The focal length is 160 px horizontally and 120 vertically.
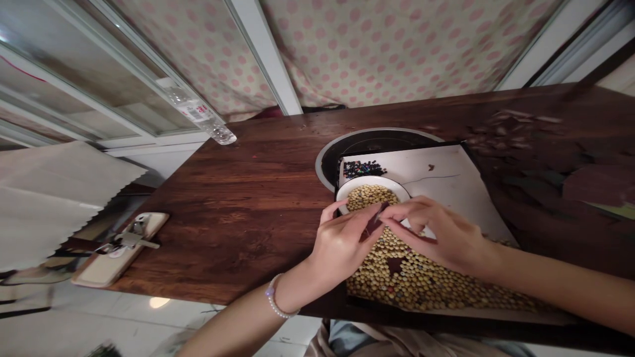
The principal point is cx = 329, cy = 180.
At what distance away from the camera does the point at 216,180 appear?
403 mm

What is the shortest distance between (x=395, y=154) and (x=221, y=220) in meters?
0.412

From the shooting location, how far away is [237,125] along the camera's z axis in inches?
26.26

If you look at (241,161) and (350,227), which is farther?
(241,161)

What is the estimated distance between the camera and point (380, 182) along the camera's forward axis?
0.271m

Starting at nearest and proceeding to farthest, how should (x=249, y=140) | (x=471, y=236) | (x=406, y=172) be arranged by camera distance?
(x=471, y=236) < (x=406, y=172) < (x=249, y=140)

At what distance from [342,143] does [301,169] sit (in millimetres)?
148

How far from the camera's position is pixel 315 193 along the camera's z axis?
1.073 ft

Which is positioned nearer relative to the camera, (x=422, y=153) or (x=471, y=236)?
(x=471, y=236)

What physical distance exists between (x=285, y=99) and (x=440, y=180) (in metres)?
0.581

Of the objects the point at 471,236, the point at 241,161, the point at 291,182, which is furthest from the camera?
the point at 241,161

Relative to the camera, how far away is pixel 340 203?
0.204 m

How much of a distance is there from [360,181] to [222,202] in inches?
12.21

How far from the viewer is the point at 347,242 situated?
148mm

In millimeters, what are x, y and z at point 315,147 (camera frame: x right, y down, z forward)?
(-38, -121, 430)

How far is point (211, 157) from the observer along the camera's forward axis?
0.478 metres

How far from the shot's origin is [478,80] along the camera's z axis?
1.695ft

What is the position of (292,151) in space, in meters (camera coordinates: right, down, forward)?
(-0.102, -0.105, 0.431)

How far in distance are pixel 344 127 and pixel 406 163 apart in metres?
0.260

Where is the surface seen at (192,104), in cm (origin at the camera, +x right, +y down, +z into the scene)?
(-34.7, -25.8, 39.7)

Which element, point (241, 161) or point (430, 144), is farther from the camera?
point (241, 161)

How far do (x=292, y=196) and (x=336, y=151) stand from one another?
0.187 metres

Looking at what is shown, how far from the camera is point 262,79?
0.517m
